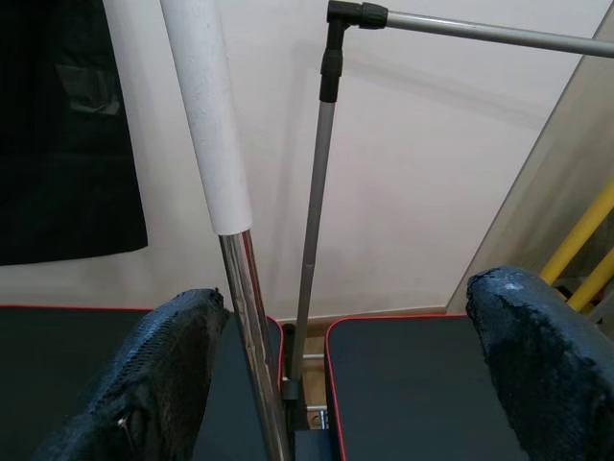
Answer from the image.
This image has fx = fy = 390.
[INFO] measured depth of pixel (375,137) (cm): 64.3
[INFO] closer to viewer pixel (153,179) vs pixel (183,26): pixel (183,26)
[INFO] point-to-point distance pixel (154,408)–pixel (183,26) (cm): 12.7
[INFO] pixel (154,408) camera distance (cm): 6.6
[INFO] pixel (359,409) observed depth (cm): 38.9
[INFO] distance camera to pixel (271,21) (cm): 50.3
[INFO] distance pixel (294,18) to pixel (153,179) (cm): 31.8
